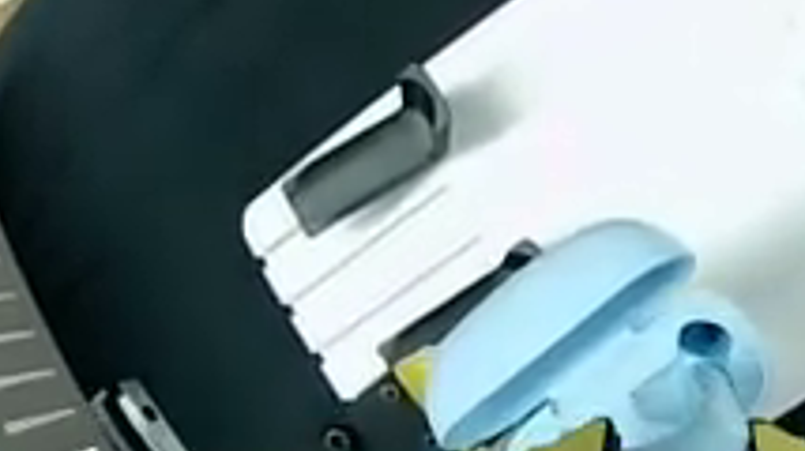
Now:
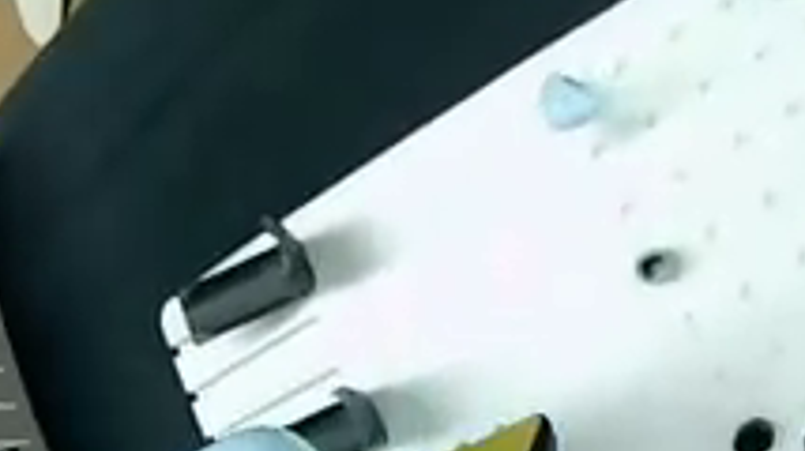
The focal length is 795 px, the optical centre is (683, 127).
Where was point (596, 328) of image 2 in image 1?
[780, 142]
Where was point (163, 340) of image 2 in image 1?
[247, 251]
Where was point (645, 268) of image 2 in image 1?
out of view
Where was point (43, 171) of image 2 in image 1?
[59, 101]
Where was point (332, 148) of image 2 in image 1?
[445, 3]
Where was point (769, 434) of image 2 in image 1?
out of view
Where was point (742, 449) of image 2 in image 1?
out of view
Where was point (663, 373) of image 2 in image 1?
out of view
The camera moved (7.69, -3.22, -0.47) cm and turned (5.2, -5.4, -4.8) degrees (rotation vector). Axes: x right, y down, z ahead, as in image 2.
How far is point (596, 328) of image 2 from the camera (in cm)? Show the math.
In image 1: (780, 142)
Lens distortion: small
Without the rotation = (780, 142) rotated by (-5.2, 5.4, 4.8) degrees = (853, 227)
Parallax in x = 853 - 596 = 257 px
Pixels from centre = 853 - 683 = 170 px
Depth = (focal length * move right - pixels from centre * move ahead) / parallax = (795 * 7.69 - 170 * (-0.47)) / 257 = (6113.55 - (-79.9)) / 257 = 6193.45 / 257 = 24.1 cm
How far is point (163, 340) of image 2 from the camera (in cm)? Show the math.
In image 1: (247, 251)
Lens distortion: too large to triangulate
Depth by eye ≈ 28.0 cm
